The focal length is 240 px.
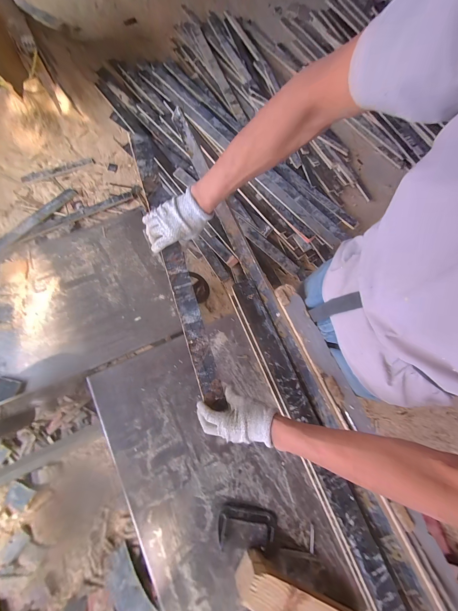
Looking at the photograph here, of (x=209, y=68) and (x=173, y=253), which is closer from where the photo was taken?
(x=173, y=253)

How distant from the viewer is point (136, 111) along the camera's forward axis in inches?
69.23

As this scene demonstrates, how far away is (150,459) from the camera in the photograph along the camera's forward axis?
21.95 inches

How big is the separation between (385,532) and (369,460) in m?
0.372

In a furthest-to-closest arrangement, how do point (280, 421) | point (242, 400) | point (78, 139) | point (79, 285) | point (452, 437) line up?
1. point (78, 139)
2. point (452, 437)
3. point (79, 285)
4. point (242, 400)
5. point (280, 421)

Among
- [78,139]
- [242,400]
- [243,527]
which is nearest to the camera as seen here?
[242,400]

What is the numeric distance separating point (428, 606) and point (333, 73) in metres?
0.956

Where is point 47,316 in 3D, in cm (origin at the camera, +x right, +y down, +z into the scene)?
(-46.8, 2.8, 61.9)

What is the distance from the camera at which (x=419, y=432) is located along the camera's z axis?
141.1 cm

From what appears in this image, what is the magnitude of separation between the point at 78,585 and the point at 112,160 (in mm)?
2027

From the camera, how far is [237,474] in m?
0.576

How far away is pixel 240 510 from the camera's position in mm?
550

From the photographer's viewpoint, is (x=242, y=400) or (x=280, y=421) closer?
(x=280, y=421)

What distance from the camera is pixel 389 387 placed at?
1.308ft

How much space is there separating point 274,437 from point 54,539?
0.595 m

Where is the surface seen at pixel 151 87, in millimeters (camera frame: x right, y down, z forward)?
(-579, -1628, 1791)

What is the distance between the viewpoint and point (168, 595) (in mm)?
510

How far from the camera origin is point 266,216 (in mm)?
1523

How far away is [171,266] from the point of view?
0.554 m

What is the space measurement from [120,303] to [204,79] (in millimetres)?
2310

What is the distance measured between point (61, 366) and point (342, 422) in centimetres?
69.0

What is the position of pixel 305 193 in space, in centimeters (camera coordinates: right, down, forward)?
(51.0, -74.8, 160.4)

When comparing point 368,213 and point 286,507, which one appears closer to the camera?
point 286,507
